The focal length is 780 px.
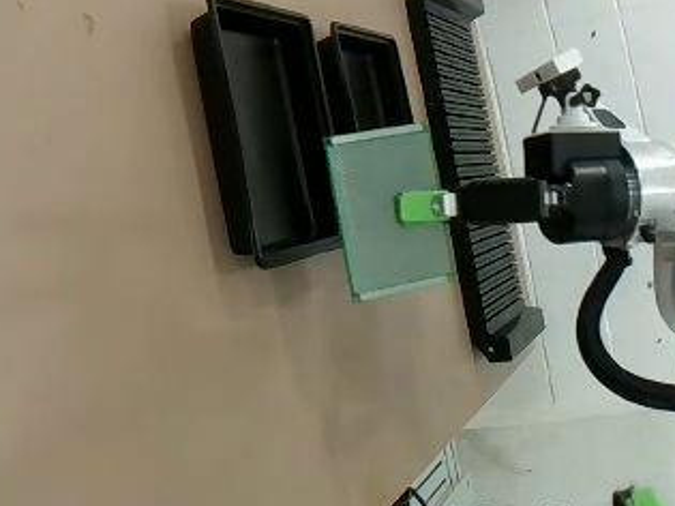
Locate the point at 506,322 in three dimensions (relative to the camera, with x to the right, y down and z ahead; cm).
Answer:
(21.2, 8.7, 95.6)

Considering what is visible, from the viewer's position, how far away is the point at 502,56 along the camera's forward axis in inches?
80.56

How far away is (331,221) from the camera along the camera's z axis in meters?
0.622

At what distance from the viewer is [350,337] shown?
0.650m

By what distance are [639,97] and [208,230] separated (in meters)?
1.674

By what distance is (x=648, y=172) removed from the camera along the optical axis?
559mm

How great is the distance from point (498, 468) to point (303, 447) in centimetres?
173.6

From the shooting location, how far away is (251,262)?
1.797 ft

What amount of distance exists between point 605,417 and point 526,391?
245 millimetres

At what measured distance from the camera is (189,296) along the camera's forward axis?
482mm

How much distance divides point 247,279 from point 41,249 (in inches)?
7.08

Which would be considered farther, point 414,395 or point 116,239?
point 414,395

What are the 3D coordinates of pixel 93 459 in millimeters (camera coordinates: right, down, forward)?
(-131, 107, 387)

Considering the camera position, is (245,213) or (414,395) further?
(414,395)

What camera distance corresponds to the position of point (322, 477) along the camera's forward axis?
1.891 ft

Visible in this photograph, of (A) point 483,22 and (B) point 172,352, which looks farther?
(A) point 483,22

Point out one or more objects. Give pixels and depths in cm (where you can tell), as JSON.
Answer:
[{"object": "BCB", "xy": [382, 215], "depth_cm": 54.6}, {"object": "trays", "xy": [260, 131]}]

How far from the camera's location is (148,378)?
0.436m
